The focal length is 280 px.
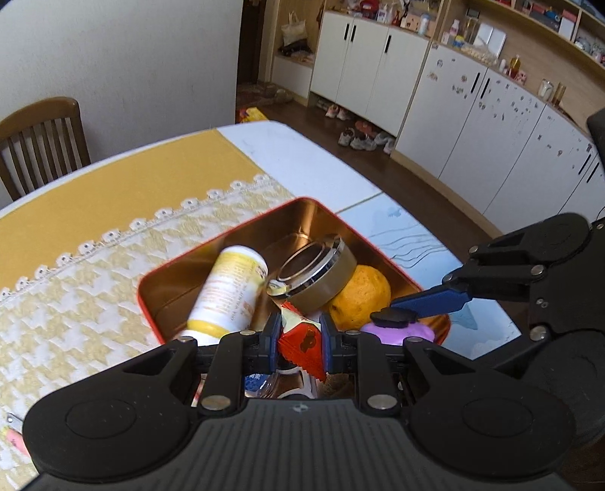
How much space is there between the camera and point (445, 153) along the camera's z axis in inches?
62.28

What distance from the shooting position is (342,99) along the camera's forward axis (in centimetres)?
204.6

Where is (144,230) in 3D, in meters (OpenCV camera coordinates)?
(-0.174, -0.024, 0.284)

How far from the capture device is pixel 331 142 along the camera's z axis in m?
1.955

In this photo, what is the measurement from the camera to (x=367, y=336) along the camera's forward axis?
0.327 ft

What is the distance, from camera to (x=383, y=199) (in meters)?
0.390

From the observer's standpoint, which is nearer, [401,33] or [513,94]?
[513,94]

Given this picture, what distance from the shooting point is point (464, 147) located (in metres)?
1.454

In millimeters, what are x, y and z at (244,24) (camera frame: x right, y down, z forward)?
(-529, -2189, 2034)

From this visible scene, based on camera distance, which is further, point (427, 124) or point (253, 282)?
point (427, 124)

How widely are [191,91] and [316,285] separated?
43.22 inches

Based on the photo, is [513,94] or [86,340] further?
[513,94]

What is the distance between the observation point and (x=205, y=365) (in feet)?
0.286

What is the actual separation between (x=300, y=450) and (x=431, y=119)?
1951 mm

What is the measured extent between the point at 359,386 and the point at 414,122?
6.536 ft

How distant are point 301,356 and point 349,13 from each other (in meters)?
2.524

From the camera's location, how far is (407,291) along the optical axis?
8.86 inches

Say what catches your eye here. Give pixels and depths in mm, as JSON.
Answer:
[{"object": "yellow checked cloth", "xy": [76, 302], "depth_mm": 213}, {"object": "orange", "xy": [358, 298], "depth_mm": 198}, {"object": "round metal case", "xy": [317, 271], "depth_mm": 196}, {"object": "red snack packet", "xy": [302, 342], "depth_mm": 123}, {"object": "red tin", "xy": [227, 236], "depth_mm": 225}]
